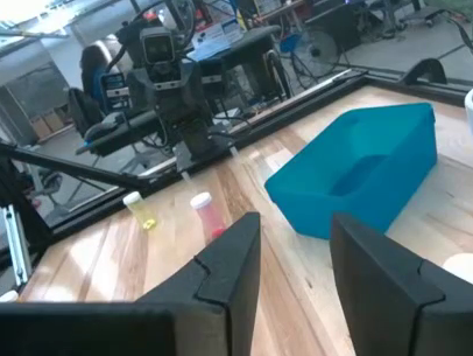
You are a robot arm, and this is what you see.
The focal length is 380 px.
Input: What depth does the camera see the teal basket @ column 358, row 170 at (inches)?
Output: 19.1 in.
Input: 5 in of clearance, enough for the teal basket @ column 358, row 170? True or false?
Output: False.
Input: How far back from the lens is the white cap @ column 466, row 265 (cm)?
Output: 22.6 cm.
